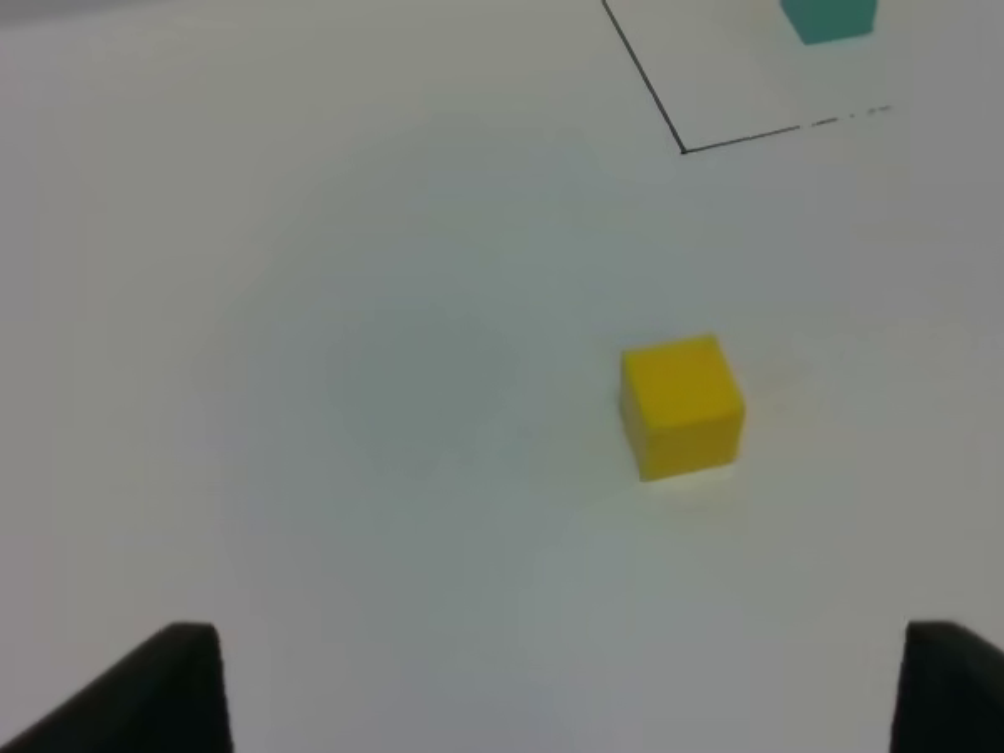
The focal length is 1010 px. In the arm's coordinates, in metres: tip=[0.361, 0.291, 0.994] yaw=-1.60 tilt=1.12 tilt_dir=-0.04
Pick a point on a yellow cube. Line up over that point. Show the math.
Yellow cube: at (681, 407)
Going straight down, the gripper lands: below the image
Gap right in the image ≈ 0.052 m
Gap up in the image ≈ 0.183 m
Image right, in the arm's axes = (cos(yaw), sin(yaw)) = (cos(-1.60), sin(-1.60)) = (-0.029, -1.000)
Image up, in the arm's axes = (-sin(yaw), cos(yaw)) = (1.000, -0.029)
Move = gap right × image right + gap up × image up = 0.052 × (-0.029, -1.000) + 0.183 × (1.000, -0.029) = (0.181, -0.057) m
Goal = tip + move = (0.361, 0.291) + (0.181, -0.057) = (0.542, 0.234) m
Distance to move = √(0.181² + (-0.057)²) = 0.190 m
Lined up already (within 0.02 m)? 0.190 ≥ 0.02, so no
